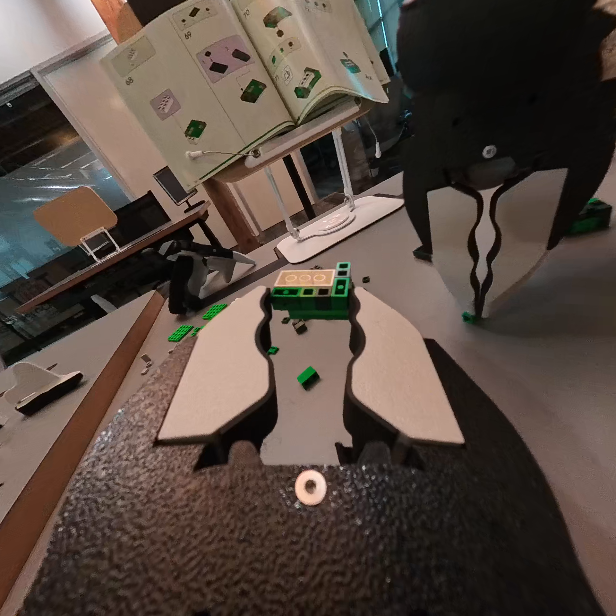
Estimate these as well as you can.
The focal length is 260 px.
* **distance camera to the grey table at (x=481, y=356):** 17 centimetres
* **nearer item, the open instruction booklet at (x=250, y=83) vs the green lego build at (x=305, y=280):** the green lego build
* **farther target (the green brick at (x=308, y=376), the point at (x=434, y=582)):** the green brick at (x=308, y=376)
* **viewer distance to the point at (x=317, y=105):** 38 centimetres
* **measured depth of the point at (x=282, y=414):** 20 centimetres
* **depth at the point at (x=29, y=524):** 20 centimetres
